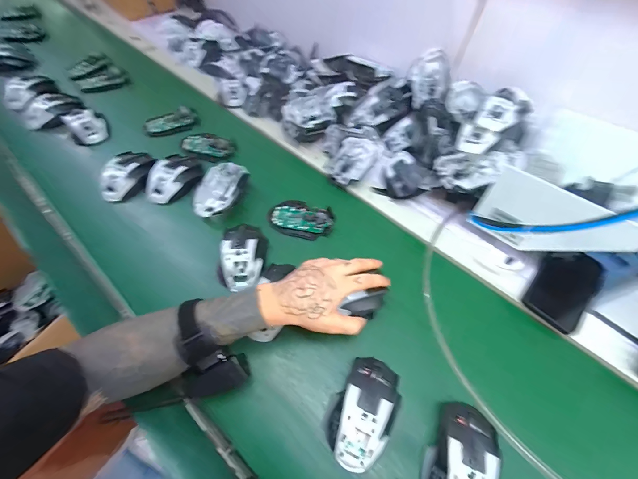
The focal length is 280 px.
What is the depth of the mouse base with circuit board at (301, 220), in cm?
48.5
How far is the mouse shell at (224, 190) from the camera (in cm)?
49.7
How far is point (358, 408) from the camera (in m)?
0.309
